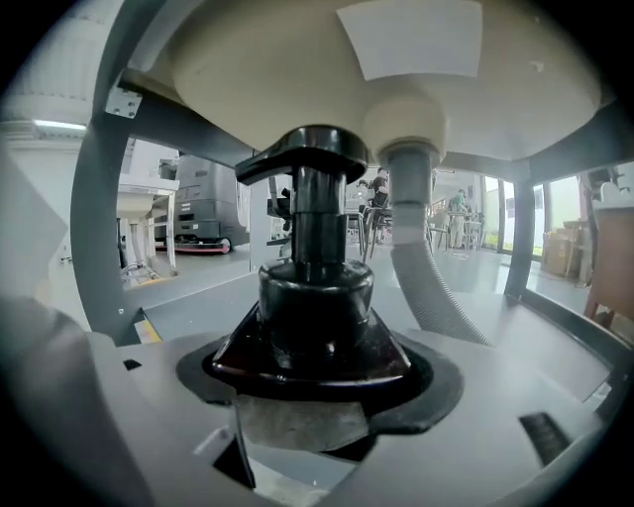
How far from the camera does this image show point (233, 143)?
0.867ft

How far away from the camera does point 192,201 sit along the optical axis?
101.8 centimetres

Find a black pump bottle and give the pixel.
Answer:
(318, 298)

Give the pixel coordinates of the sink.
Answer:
(297, 69)

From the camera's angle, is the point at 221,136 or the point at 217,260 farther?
the point at 217,260

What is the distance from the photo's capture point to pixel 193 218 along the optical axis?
1.036m

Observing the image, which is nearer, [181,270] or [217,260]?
[181,270]

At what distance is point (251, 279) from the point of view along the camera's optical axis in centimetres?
30.3

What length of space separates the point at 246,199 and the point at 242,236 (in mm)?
427

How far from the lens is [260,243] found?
397 mm

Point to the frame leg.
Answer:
(99,238)

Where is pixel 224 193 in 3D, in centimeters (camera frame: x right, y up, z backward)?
(-81.2, 50.7, -116.7)

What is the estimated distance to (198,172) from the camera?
99.3 cm

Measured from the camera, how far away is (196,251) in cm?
102.4

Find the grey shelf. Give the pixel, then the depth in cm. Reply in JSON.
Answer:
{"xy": [188, 308], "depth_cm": 16.3}

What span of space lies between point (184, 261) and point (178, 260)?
57 mm

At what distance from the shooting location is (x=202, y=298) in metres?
0.199

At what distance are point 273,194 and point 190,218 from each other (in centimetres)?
77.3

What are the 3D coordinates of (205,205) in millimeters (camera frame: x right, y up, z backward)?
(-903, 369, -1040)

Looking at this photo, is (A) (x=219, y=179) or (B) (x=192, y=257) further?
(A) (x=219, y=179)

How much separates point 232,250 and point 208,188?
0.612 m

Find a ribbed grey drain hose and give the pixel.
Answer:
(431, 287)
